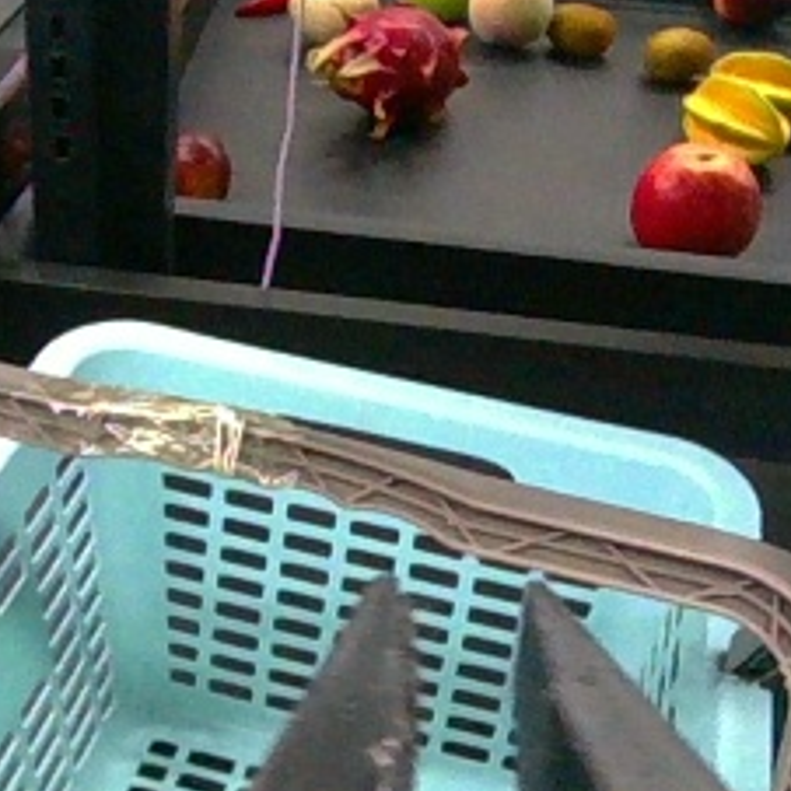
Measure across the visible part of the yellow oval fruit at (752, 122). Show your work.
Real span ≈ 9.7 cm
Endpoints: (688, 99), (790, 136)
Apparent span = √((790 - 688)² + (136 - 99)²) = 109 px
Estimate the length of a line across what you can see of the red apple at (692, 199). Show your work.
Real span ≈ 9.6 cm
Endpoints: (631, 199), (761, 199)
Apparent span = 761 - 631 = 130 px
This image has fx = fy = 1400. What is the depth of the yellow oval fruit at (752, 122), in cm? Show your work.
Distance from the camera = focal length × real span / apparent span = 1400 × 9.7 / 109 = 124.6 cm
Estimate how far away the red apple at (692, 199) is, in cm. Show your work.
Distance from the camera = focal length × real span / apparent span = 1400 × 9.6 / 130 = 103.4 cm
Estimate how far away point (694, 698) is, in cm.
45.6
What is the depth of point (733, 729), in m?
0.417
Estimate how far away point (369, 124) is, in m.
1.242
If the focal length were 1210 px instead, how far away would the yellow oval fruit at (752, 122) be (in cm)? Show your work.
Distance from the camera = focal length × real span / apparent span = 1210 × 9.7 / 109 = 107.7 cm
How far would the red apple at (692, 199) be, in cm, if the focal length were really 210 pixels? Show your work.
Distance from the camera = focal length × real span / apparent span = 210 × 9.6 / 130 = 15.5 cm
